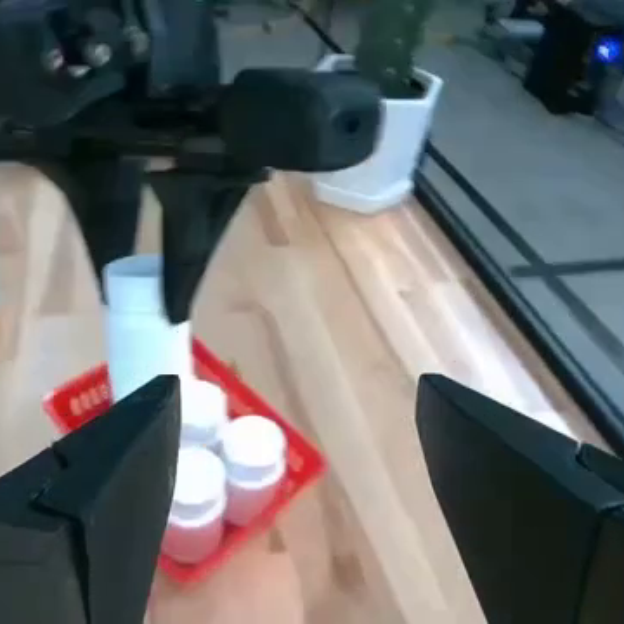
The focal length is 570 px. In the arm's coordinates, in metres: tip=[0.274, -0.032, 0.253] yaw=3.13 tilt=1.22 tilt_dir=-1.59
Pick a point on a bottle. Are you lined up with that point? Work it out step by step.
Bottle: pixel (252, 441)
Where the gripper would land if lowered vertically: below the picture
Gap right in the picture ≈ -0.007 m
Gap up in the picture ≈ 0.129 m
Picture right, in the arm's axes = (cos(yaw), sin(yaw)) = (cos(3.13), sin(3.13)) = (-1.000, 0.012)
Picture up, in the arm's axes = (-sin(yaw), cos(yaw)) = (-0.012, -1.000)
Move = gap right × picture right + gap up × picture up = -0.007 × (-1.000, 0.012) + 0.129 × (-0.012, -1.000) = (0.005, -0.129) m
New position = tip + move = (0.274, -0.032) + (0.005, -0.129) = (0.279, -0.161) m
Distance to move = √(0.005² + (-0.129)²) = 0.129 m
Lined up (within 0.02 m)? 0.129 ≥ 0.02, so no
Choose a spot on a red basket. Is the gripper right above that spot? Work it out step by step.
Red basket: pixel (78, 401)
Where the gripper would land if lowered vertically: below the picture
Gap right in the picture ≈ -0.122 m
Gap up in the picture ≈ 0.171 m
Picture right, in the arm's axes = (cos(yaw), sin(yaw)) = (cos(3.13), sin(3.13)) = (-1.000, 0.012)
Picture up, in the arm's axes = (-sin(yaw), cos(yaw)) = (-0.012, -1.000)
Move = gap right × picture right + gap up × picture up = -0.122 × (-1.000, 0.012) + 0.171 × (-0.012, -1.000) = (0.120, -0.172) m
New position = tip + move = (0.274, -0.032) + (0.120, -0.172) = (0.394, -0.204) m
Distance to move = √(0.120² + (-0.172)²) = 0.210 m
Lined up (within 0.02 m)? 0.210 ≥ 0.02, so no
